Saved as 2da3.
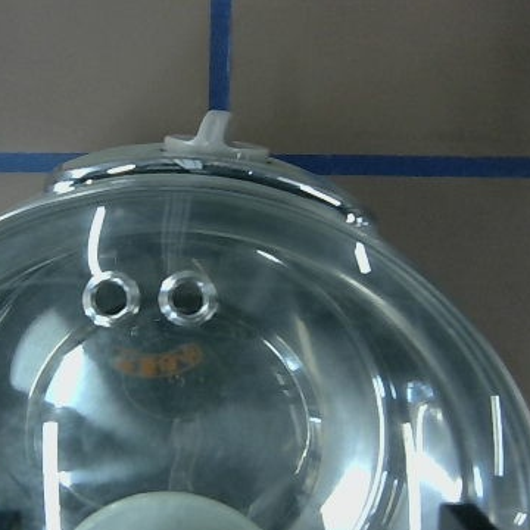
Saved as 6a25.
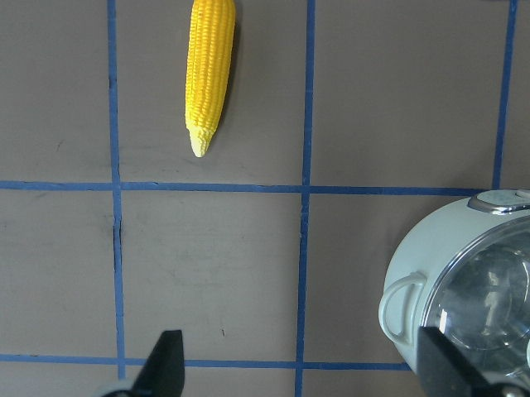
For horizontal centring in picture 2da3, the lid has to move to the right.
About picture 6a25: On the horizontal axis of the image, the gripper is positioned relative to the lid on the left.
